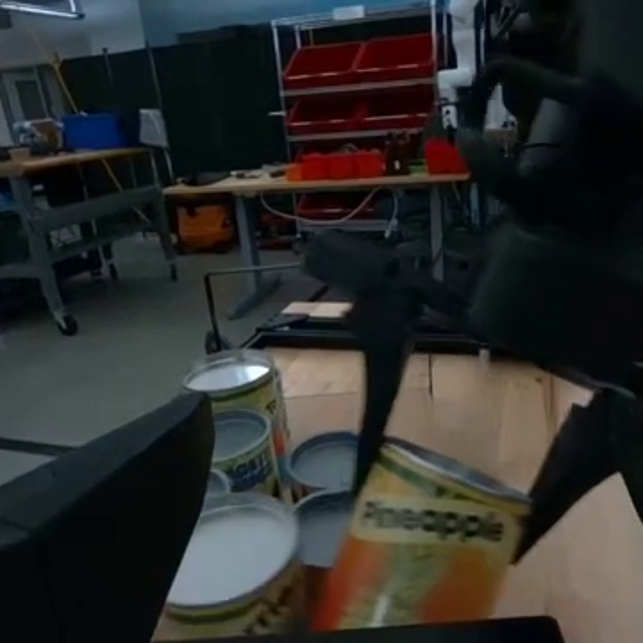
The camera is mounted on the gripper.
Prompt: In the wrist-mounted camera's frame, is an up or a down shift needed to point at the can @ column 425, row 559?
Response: down

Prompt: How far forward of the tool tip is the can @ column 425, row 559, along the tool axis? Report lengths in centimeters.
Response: 7.3 centimetres

